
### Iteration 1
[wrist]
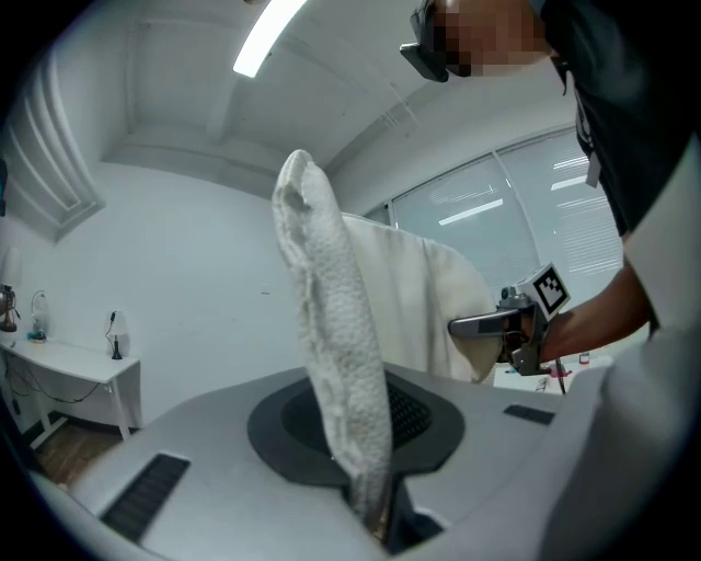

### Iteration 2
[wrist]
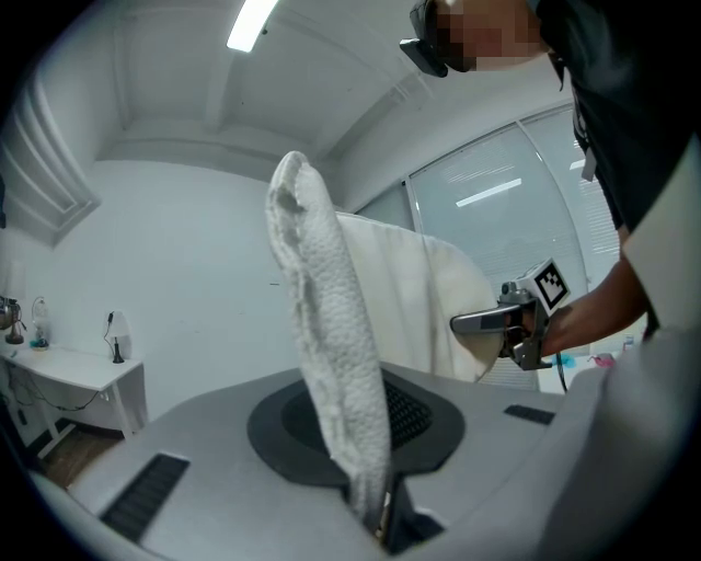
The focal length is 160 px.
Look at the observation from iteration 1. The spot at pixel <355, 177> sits 224.3 centimeters from the camera.
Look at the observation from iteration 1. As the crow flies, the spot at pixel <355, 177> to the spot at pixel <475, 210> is 175.6 centimeters.
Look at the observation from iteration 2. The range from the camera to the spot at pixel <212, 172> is 121.7 centimeters.
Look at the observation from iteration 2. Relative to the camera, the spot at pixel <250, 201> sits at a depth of 146.6 centimeters.
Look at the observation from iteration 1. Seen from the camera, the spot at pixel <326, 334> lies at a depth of 7.8 centimeters.
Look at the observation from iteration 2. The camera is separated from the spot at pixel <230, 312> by 123.4 centimeters.
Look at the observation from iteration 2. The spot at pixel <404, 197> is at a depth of 153.1 centimeters.
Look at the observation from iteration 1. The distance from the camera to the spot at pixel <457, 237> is 125.0 centimeters.
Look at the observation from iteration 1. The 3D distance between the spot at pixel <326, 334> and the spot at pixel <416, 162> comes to 216.2 centimeters.
